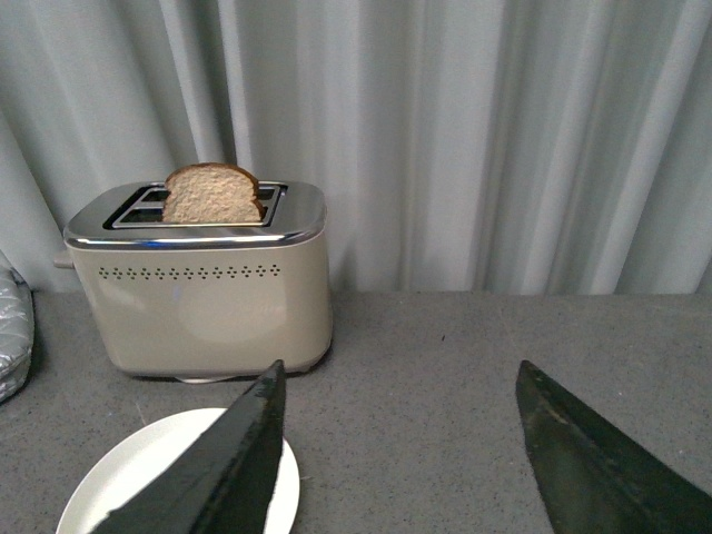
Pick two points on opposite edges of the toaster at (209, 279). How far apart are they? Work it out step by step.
Actual size ≈ 23.9 cm
Edges: (84, 286), (328, 273)
Size in pixels = √((328 − 84)² + (286 − 273)²) = 244 px
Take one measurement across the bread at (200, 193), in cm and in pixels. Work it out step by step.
Actual size ≈ 9.0 cm
Edges: (167, 192), (257, 196)
Size in pixels = √((257 − 167)² + (196 − 192)²) = 90 px
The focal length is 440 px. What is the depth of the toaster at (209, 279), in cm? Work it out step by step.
Depth = focal length × actual size ÷ size in pixels = 440 × 23.9 ÷ 244 = 43.1 cm
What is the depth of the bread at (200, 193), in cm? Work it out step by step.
Depth = focal length × actual size ÷ size in pixels = 440 × 9.0 ÷ 90 = 44.0 cm
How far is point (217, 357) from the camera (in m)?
0.473
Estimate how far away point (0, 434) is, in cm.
44.0
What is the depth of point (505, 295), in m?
0.654
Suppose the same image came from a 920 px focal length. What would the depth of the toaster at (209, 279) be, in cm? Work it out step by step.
Depth = focal length × actual size ÷ size in pixels = 920 × 23.9 ÷ 244 = 90.1 cm
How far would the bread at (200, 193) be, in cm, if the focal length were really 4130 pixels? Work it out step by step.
Depth = focal length × actual size ÷ size in pixels = 4130 × 9.0 ÷ 90 = 413.0 cm
